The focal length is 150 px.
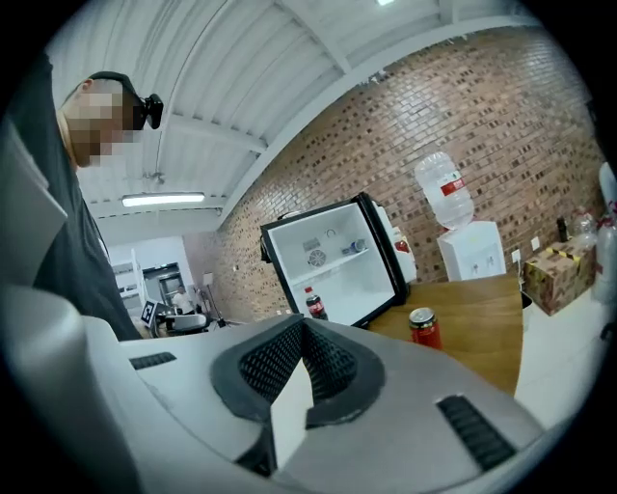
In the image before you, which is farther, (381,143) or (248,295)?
(248,295)

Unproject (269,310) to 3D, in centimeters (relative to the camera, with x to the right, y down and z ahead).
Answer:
(-71.8, 124.7, 252.7)

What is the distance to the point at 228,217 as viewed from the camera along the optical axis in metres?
2.854

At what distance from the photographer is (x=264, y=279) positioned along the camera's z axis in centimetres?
241.5

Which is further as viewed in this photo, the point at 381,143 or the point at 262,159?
the point at 262,159

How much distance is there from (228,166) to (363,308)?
2735 mm

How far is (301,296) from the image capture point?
1.829 feet

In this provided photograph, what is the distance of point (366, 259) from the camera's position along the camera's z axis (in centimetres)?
64.1

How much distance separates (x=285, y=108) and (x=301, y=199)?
129.8cm

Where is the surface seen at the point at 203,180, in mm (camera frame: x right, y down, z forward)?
(-1836, -1101, 2136)

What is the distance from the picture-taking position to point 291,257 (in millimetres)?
710

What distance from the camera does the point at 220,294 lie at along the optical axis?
13.276 feet

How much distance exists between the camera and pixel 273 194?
6.400 feet

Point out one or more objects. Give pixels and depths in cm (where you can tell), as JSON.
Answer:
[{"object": "open fridge", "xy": [333, 260]}, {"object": "blue can", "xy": [360, 247], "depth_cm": 61.3}, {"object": "cola bottle", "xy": [312, 302], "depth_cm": 55.2}]

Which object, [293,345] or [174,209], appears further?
[174,209]

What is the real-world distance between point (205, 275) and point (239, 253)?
2.022 m

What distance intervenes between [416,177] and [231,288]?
157.40 inches

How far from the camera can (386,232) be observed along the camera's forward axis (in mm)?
555
